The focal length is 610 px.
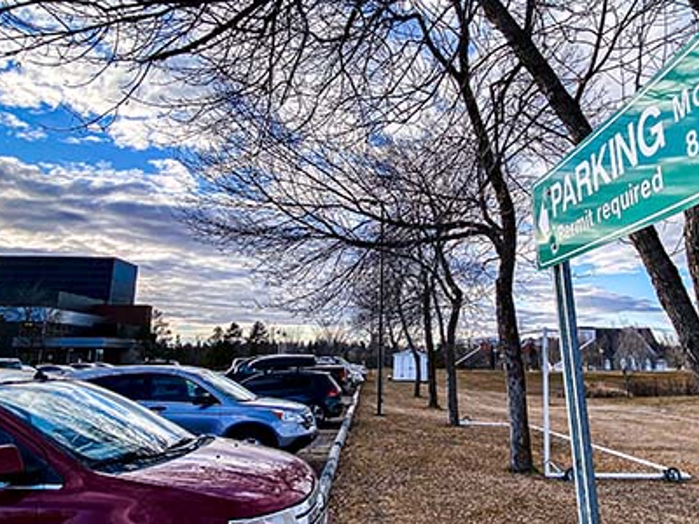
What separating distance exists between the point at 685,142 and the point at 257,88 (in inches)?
176

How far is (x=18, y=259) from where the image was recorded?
84.1 metres

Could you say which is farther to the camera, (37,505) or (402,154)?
(402,154)

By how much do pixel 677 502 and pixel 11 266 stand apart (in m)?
89.1

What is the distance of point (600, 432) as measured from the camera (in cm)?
1588

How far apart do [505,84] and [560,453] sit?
7.57 metres

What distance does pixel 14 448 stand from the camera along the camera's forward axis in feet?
9.86

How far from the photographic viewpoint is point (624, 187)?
7.08 ft

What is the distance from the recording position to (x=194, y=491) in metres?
3.03

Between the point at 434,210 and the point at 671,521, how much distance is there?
5.08m

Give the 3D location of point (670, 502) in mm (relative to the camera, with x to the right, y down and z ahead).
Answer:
(3895, 2919, 7068)

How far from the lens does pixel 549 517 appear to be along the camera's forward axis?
6.20 metres

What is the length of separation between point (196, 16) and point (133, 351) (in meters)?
69.5

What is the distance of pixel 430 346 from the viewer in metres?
22.9

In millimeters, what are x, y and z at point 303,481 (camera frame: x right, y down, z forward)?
(-264, 1294, 3639)

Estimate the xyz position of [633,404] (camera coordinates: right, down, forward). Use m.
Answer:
(15.68, 7.86, 32.31)

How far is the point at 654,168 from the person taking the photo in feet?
6.35

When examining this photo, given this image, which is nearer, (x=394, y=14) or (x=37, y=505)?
(x=37, y=505)

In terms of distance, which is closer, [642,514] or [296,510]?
[296,510]

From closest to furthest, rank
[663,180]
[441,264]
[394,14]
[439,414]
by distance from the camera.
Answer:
[663,180], [394,14], [441,264], [439,414]

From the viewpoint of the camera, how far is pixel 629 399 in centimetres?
3743

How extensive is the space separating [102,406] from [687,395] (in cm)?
4347

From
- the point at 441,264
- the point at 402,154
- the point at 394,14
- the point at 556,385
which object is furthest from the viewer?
the point at 556,385
